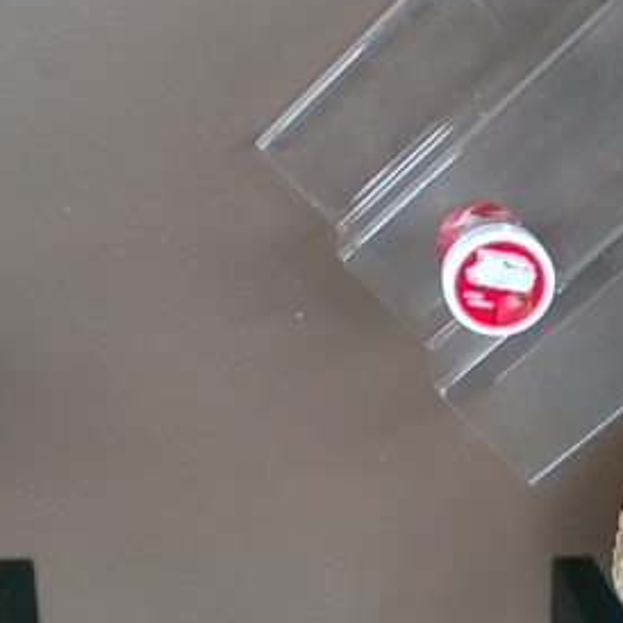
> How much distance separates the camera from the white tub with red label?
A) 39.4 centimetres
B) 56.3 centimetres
A
